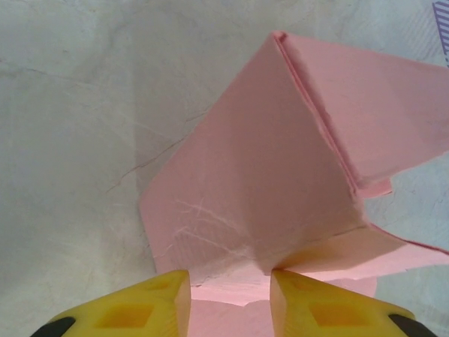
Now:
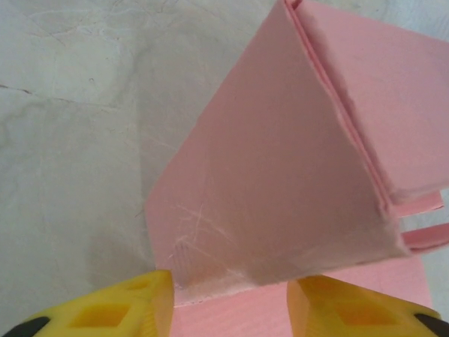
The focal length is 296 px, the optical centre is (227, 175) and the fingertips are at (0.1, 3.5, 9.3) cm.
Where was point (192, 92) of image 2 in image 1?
[168, 73]
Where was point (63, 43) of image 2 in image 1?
[36, 10]
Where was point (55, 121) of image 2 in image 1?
[27, 92]
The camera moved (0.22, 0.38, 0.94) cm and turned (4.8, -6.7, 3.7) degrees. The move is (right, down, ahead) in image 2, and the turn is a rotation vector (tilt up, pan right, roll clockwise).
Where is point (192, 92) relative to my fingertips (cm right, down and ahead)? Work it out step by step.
Match in image 1: (168, 73)
Lens distortion: small
Without the rotation = (168, 73) rotated by (-4.8, 6.7, -3.7) degrees = (199, 104)
Parallax in y = 104 - 92 = 12 px
Pixels from centre = 104 - 175 = -71 px
Depth = (focal length * move down - pixels from centre * move ahead) / parallax = (296 * 0.38 - (-71) * 0.94) / 12 = (112.48 - (-66.74)) / 12 = 179.22 / 12 = 14.9 cm
Right of the camera = (x - centre x) * depth / focal length = (192 - 227) * 14.9 / 296 = -1.8 cm
Down from the camera = (y - centre y) * depth / focal length = (92 - 175) * 14.9 / 296 = -4.2 cm
Offset = (right, down, depth) - fingertips = (-1.8, -4.2, 14.9) - (0.1, 3.5, 9.3) = (-1.9, -7.7, 5.6) cm
Between the fingers? no
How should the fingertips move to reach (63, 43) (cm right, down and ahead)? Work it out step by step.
Match in image 1: (36, 10)
Lens distortion: small
Without the rotation = (36, 10) rotated by (-4.8, 6.7, -3.7) degrees = (80, 61)
Parallax in y = 61 - 43 = 18 px
Pixels from centre = 61 - 175 = -114 px
Depth = (focal length * move down - pixels from centre * move ahead) / parallax = (296 * 0.38 - (-114) * 0.94) / 18 = (112.48 - (-107.16)) / 18 = 219.64 / 18 = 12.2 cm
Right of the camera: about -6.9 cm
Down from the camera: about -5.5 cm
Offset = (right, down, depth) - fingertips = (-6.9, -5.5, 12.2) - (0.1, 3.5, 9.3) = (-7.0, -9.0, 2.9) cm
Between the fingers? no
